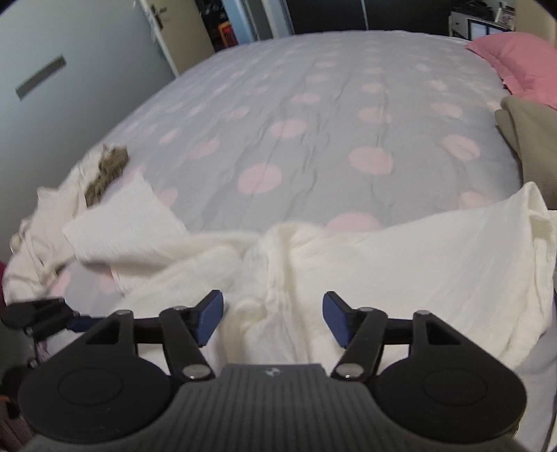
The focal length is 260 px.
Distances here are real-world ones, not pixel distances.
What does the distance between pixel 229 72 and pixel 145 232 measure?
2.753ft

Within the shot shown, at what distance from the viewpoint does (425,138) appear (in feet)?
1.226

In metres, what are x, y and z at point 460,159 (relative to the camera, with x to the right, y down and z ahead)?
(0.298, -0.117, 0.325)

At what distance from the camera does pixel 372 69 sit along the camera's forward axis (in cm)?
61.7

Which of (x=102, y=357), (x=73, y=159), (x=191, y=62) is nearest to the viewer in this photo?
(x=102, y=357)

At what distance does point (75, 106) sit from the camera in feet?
4.190

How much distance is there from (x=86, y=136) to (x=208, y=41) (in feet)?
5.516

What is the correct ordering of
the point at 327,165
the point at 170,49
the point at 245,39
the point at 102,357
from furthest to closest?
the point at 245,39 → the point at 170,49 → the point at 327,165 → the point at 102,357

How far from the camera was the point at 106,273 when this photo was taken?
36.8 centimetres

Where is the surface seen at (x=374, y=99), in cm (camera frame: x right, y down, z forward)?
(22.4, -29.7, 49.3)

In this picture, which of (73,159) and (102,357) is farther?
(73,159)

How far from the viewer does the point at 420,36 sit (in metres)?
0.861

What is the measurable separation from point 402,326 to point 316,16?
2610mm

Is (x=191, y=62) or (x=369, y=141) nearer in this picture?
(x=369, y=141)

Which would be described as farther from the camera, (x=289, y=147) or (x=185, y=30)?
(x=185, y=30)

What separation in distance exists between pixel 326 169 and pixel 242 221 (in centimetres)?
14.9

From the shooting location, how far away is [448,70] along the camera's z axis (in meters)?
0.553

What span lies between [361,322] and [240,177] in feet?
1.178

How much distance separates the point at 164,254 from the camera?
31.4 centimetres

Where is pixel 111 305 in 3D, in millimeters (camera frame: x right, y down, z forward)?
(-241, 108, 322)

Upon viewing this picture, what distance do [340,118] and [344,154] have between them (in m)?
0.125

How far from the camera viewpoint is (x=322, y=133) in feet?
1.455

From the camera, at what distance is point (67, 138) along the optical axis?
1294mm
